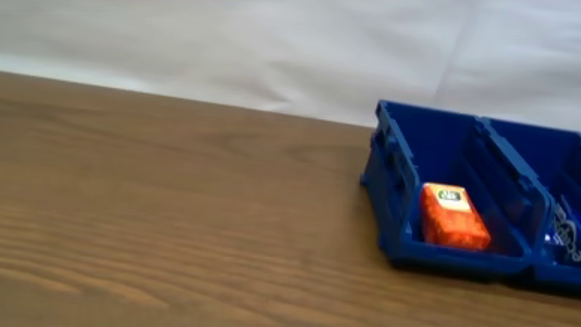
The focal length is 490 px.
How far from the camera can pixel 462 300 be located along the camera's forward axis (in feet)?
1.253

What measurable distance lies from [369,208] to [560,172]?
0.196 meters

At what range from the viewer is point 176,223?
38.8 centimetres

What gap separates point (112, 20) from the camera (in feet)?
1.787

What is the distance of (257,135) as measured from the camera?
558mm

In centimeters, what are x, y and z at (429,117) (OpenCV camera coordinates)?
(12.7, -4.3, 48.6)

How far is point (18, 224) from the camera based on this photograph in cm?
34.4

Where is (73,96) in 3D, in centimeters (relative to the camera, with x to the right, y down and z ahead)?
(-25.9, -8.2, 55.2)

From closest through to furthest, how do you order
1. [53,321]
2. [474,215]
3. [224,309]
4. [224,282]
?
1. [53,321]
2. [224,309]
3. [224,282]
4. [474,215]

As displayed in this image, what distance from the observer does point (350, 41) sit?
1.867ft

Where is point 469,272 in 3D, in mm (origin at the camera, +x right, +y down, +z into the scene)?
(136, 85, 395)

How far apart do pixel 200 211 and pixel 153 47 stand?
0.251 meters

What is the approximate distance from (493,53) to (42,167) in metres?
0.494

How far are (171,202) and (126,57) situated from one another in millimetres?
244

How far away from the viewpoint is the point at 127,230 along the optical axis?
367 mm

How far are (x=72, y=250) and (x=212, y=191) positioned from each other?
0.467 ft

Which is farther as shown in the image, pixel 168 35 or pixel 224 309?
pixel 168 35

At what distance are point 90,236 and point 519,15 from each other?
49.5cm

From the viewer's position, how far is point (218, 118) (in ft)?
1.882

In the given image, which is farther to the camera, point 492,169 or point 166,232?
point 492,169

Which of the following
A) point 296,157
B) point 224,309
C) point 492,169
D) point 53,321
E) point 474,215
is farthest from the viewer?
point 296,157

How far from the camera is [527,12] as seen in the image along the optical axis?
56.7 cm
